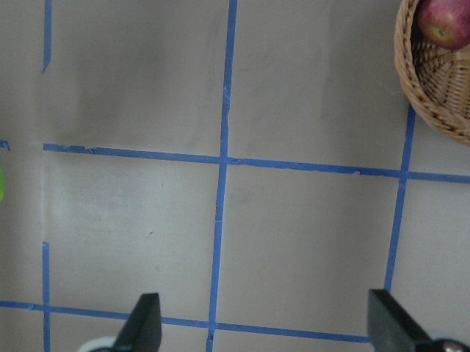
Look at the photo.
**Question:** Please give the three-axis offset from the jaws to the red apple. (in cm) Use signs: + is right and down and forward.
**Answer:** 19.7, -19.6, 20.7

